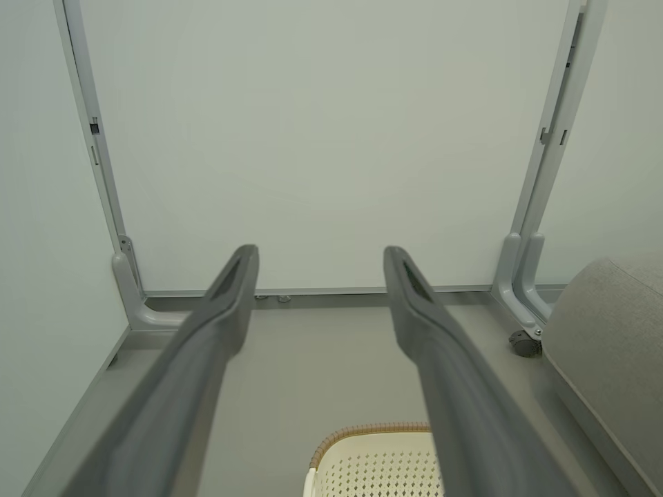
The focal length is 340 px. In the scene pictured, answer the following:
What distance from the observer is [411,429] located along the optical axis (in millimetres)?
480

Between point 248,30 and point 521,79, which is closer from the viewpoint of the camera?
point 248,30

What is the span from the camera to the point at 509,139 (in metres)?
0.773

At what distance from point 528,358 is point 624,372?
31.6 cm

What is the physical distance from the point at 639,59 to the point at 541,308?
0.598 metres

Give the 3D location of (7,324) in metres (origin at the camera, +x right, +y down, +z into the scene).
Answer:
(-0.412, 0.098, 0.396)

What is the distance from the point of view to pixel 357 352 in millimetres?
805

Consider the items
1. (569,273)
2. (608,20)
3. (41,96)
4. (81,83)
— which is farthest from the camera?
(569,273)

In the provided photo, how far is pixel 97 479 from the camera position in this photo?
4.8cm

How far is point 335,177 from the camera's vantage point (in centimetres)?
76.0

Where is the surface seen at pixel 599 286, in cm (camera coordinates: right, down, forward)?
(44.0, 6.3, 57.4)

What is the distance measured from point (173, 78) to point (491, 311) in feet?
3.142

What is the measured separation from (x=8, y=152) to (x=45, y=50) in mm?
171

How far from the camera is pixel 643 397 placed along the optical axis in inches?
18.58

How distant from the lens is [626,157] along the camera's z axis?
2.694 feet

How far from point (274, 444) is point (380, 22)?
805 millimetres

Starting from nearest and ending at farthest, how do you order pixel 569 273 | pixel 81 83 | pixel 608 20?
pixel 81 83, pixel 608 20, pixel 569 273

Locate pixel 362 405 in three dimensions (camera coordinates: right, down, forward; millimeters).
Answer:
(62, 310, 682)

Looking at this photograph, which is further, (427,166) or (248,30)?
(427,166)

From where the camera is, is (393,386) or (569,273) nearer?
(393,386)

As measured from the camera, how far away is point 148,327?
28.31 inches

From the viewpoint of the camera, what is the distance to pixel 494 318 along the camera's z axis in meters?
0.934

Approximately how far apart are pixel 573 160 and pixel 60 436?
3.791 feet
